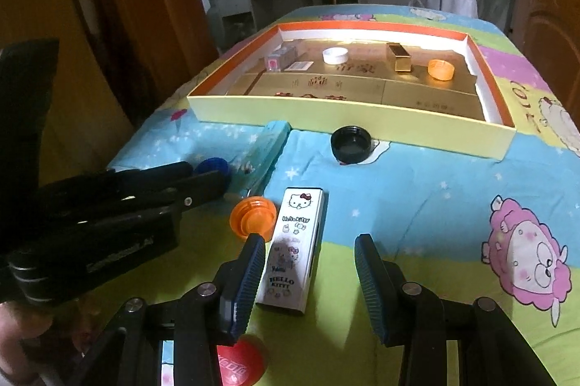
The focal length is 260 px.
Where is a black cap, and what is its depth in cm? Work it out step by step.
Location: (352, 144)
Endpoints: (331, 149), (372, 140)
Apparent size = sqrt((372 - 331)^2 + (149 - 140)^2) = 42 px
Actual size: about 3.1 cm
Depth = focal length * actual size / apparent size = 260 * 3.1 / 42 = 19.2 cm
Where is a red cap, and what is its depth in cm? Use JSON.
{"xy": [240, 364], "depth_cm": 9.3}
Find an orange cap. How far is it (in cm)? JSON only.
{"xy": [252, 215], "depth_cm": 16.2}
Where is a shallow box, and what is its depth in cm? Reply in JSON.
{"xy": [350, 116], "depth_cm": 18.7}
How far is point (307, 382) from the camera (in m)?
0.094
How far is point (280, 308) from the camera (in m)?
0.116
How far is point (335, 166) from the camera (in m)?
0.184
